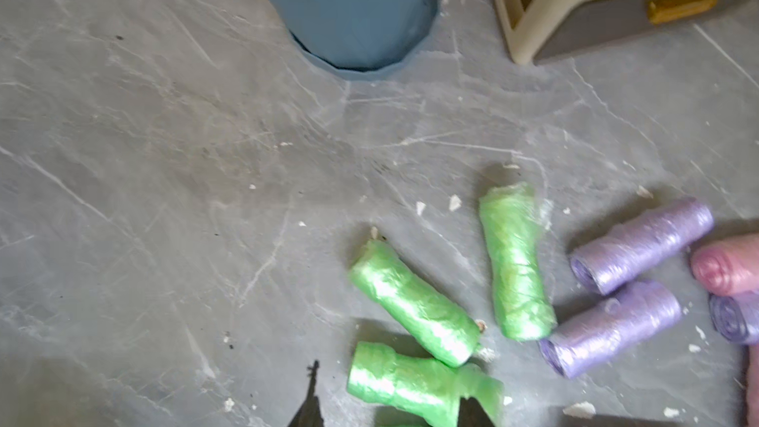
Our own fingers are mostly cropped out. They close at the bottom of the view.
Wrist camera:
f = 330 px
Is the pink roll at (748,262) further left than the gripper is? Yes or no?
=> no
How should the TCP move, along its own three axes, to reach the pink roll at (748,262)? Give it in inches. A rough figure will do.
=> right by 11 inches, down by 2 inches, forward by 6 inches
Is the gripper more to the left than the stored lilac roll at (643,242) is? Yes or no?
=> yes
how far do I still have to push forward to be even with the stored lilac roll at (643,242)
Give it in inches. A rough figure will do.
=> 6 inches
